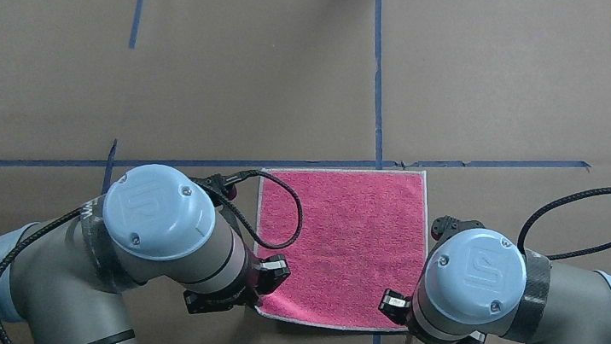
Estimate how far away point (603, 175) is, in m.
0.89
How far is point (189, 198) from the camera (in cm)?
47.3
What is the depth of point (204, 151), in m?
0.90
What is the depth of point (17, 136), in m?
0.91
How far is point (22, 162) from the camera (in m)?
0.89
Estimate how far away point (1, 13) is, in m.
0.98
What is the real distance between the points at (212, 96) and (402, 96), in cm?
29.7
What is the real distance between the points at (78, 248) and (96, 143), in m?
0.49
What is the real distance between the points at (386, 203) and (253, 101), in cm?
27.2
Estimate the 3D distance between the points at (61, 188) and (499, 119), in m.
0.67
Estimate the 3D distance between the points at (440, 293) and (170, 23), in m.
0.75
